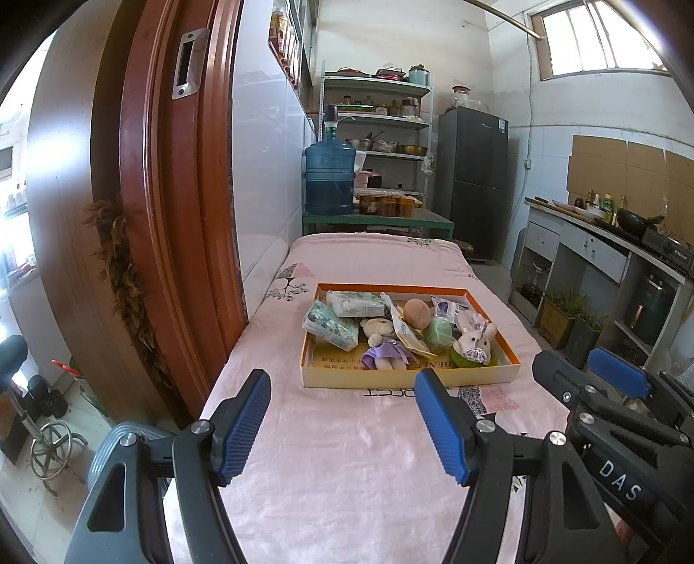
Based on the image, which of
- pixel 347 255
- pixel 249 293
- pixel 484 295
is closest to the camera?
pixel 249 293

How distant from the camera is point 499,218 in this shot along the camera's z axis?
7.318ft

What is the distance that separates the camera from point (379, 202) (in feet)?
4.377

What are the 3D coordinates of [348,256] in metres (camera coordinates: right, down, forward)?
(0.013, -0.130, 0.733)

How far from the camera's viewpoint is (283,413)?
0.279 m

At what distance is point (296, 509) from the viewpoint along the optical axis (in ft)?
0.587

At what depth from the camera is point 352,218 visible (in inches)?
51.87

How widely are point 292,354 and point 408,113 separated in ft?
8.926

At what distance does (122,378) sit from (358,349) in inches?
20.47

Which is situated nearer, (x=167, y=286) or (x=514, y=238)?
(x=167, y=286)

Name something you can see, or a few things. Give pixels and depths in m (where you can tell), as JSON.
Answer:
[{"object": "purple dress", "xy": [386, 347], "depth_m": 0.338}, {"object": "blue water jug", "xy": [330, 178]}, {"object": "orange-rimmed cardboard tray", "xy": [404, 378], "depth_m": 0.310}, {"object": "tan ball", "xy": [417, 313], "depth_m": 0.371}, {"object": "crown", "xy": [474, 355], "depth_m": 0.306}]

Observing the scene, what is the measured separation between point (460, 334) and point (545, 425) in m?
0.193

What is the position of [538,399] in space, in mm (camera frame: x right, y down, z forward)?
(275, 137, 286)

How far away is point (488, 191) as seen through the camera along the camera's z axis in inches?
82.14

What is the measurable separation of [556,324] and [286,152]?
1581mm

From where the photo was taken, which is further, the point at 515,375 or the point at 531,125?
the point at 531,125

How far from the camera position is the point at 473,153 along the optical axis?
1.908 metres

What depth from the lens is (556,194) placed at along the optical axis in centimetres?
153.2
